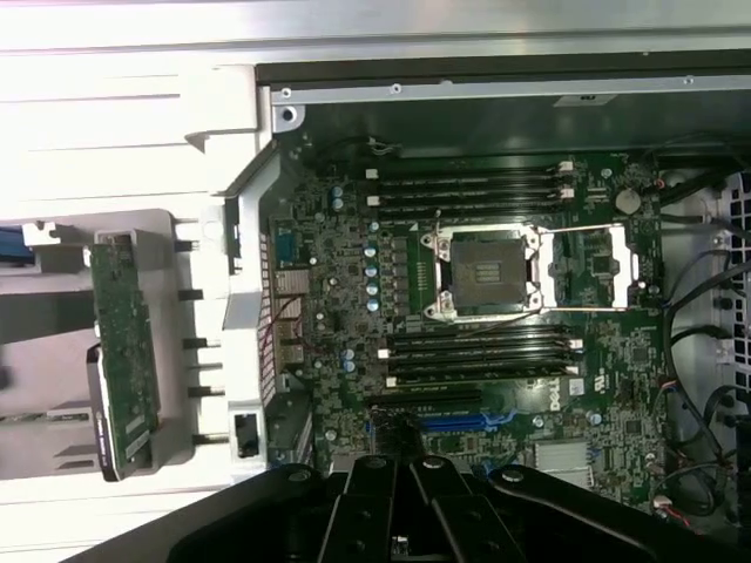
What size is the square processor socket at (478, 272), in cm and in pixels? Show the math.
True span ≈ 5.8 cm
Edges: (452, 274), (526, 271)
Span in pixels = √((526 − 452)² + (274 − 271)²) = 74 px
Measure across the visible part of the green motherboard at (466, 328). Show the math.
True span ≈ 23.9 cm
Edges: (465, 158), (467, 462)
Span in pixels = √((467 − 465)² + (462 − 158)²) = 304 px
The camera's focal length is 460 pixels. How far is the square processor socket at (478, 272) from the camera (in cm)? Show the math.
Distance from the camera = focal length × true span ÷ span in pixels = 460 × 5.8 ÷ 74 = 36.1 cm
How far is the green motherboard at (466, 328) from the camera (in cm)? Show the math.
Distance from the camera = focal length × true span ÷ span in pixels = 460 × 23.9 ÷ 304 = 36.2 cm
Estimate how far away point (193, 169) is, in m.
0.373
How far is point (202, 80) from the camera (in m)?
0.206
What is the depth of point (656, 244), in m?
0.366
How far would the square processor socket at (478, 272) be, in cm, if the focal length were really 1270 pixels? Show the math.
Distance from the camera = focal length × true span ÷ span in pixels = 1270 × 5.8 ÷ 74 = 99.5 cm
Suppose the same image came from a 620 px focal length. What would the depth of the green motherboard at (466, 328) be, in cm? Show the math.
Distance from the camera = focal length × true span ÷ span in pixels = 620 × 23.9 ÷ 304 = 48.7 cm
